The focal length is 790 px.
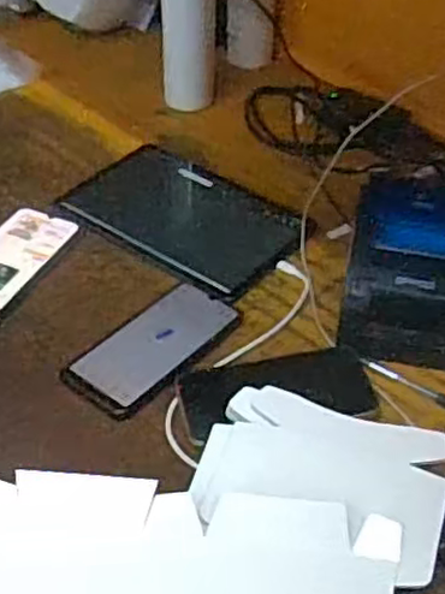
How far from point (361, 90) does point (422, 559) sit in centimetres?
61.8

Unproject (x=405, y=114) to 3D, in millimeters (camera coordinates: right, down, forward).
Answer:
(217, -214, 942)

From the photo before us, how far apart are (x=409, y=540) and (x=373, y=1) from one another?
663 mm

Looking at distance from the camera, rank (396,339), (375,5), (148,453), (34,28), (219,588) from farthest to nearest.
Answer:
(34,28) > (375,5) > (396,339) > (148,453) > (219,588)

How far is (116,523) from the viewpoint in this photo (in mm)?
572

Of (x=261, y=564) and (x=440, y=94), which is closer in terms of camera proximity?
(x=261, y=564)

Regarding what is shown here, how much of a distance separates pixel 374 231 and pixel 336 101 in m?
0.30

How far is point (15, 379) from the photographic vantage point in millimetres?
689

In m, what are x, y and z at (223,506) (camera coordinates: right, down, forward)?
(0.000, 0.155, 0.572)

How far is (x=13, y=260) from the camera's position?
800mm

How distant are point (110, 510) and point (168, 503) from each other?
0.04 meters

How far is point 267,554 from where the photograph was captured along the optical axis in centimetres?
55.1

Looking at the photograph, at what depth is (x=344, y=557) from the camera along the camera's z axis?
1.782ft

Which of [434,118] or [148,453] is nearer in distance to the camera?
[148,453]

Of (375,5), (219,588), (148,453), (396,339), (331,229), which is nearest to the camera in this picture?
(219,588)

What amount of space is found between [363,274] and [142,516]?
1.011 feet

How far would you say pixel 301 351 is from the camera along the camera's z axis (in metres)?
0.73

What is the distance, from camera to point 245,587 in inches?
21.42

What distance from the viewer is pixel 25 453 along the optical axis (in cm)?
63.6

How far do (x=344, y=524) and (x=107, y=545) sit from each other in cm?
17.3

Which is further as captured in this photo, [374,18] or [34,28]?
[34,28]

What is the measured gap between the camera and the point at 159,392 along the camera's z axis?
26.89 inches

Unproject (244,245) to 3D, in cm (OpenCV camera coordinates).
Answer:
(2.5, -5.5, 86.9)
